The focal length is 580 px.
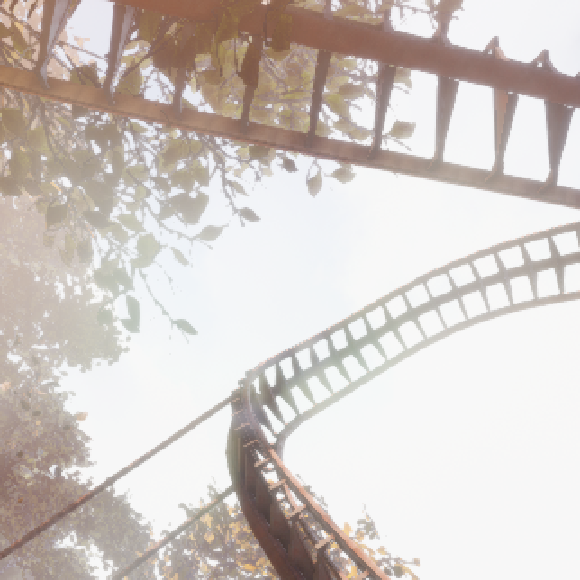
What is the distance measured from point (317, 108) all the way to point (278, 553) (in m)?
7.51

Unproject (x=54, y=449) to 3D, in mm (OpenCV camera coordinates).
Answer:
(-28796, 19790, 67775)

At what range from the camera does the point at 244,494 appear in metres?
12.1

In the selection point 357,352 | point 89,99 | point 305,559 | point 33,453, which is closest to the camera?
point 89,99

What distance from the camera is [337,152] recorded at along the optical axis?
28.0 feet

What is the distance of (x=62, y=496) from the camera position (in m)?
64.9

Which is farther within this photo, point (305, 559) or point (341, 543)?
point (305, 559)

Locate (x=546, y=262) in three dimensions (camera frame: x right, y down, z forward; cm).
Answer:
(840, -74, 1942)

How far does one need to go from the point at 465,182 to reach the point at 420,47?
1.93 metres

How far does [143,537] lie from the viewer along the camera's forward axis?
5948cm

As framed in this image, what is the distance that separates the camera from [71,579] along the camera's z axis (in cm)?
5702

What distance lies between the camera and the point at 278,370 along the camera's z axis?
18.7 m

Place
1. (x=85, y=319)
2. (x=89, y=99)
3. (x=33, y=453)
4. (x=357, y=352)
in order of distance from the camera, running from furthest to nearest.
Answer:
(x=33, y=453), (x=85, y=319), (x=357, y=352), (x=89, y=99)

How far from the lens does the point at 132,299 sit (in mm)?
15555

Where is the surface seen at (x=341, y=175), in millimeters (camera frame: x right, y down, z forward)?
(1195, -2559, 14221)

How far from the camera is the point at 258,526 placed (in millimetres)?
10888

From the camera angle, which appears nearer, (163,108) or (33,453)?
(163,108)

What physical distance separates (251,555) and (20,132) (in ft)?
202

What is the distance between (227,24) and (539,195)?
16.6ft

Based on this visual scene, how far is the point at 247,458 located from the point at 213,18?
8.19 metres

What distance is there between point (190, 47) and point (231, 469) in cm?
909

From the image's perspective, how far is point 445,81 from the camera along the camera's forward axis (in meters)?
8.53

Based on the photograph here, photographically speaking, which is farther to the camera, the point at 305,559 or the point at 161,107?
the point at 305,559
